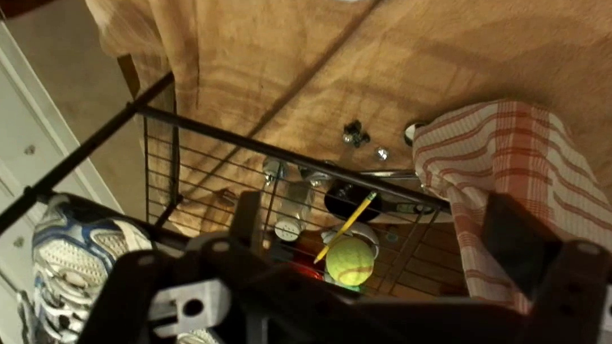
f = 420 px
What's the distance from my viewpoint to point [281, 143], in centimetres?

About 65.9 cm.

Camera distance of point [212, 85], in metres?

Maybe 0.626 m.

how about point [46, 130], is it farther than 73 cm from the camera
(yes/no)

Yes.

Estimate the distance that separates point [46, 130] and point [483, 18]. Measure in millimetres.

About 1736 mm.

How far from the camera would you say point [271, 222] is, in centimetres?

I'd estimate 76.4 cm.

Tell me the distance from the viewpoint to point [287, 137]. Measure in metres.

Looks like 0.655 m.

